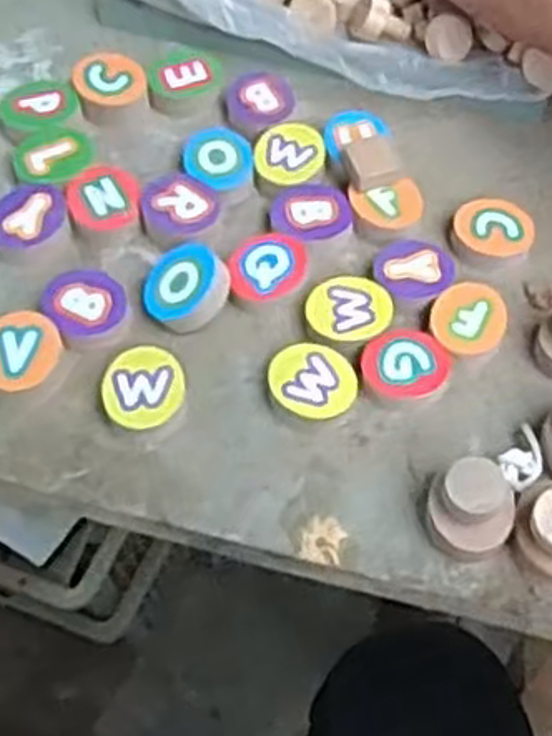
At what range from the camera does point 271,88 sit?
0.43 m

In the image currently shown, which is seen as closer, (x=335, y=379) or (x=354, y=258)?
(x=335, y=379)

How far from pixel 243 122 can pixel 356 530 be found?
172 mm

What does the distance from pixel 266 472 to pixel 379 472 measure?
0.04 metres

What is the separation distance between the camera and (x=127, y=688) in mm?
1065

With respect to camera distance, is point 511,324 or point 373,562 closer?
point 373,562

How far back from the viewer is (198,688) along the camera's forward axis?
110.1 centimetres

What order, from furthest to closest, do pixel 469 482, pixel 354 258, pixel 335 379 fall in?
pixel 354 258, pixel 335 379, pixel 469 482

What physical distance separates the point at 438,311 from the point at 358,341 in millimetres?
31

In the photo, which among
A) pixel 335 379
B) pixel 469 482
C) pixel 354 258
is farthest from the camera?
pixel 354 258

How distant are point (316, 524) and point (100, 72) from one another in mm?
205

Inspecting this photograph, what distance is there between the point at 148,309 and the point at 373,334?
79 millimetres

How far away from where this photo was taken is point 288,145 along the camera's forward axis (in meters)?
0.41

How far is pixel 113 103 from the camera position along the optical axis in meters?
0.43

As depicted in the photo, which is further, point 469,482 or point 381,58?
point 381,58

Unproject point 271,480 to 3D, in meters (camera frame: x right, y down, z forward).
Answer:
(-0.001, 0.037, 0.357)

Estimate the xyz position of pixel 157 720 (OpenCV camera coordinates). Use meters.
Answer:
(-0.110, 0.335, 1.072)

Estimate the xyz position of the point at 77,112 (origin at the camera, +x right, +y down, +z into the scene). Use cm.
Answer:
(-7.9, -10.3, 42.6)

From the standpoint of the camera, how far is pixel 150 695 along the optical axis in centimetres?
107.3

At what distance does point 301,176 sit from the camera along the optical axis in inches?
16.03

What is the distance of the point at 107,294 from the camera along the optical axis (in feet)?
1.25

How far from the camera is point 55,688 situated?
3.603 feet

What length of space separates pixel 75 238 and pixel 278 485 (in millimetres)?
126
